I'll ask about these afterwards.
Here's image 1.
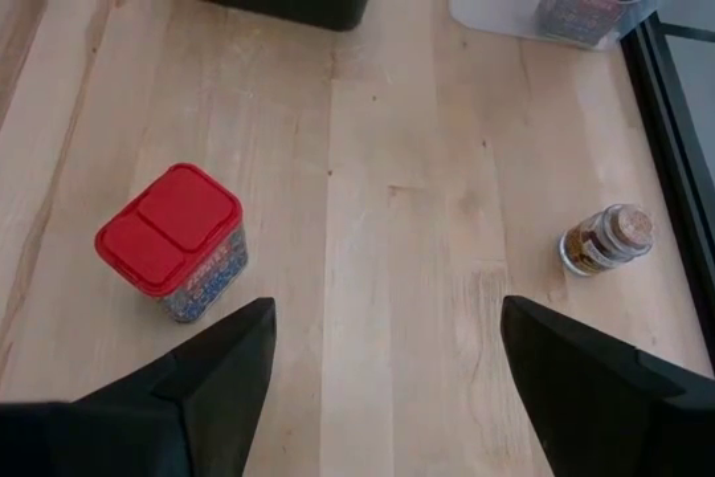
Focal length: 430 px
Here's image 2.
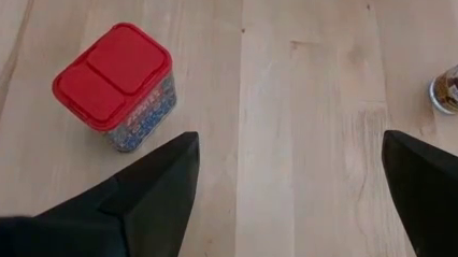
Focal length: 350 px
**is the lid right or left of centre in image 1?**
left

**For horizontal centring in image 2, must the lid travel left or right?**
right

